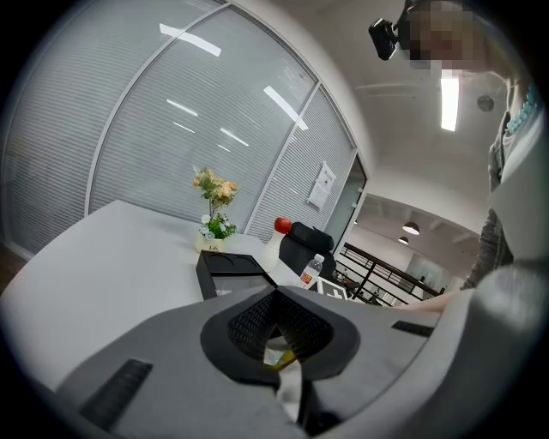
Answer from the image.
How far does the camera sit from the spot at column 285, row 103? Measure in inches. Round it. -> 33 inches
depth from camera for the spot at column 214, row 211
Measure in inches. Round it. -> 22 inches
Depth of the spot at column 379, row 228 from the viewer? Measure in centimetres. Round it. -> 356 centimetres
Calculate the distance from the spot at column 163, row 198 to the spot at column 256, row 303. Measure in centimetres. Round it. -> 89 centimetres
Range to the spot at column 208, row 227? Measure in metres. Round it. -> 0.48 metres
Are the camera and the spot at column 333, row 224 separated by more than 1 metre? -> yep
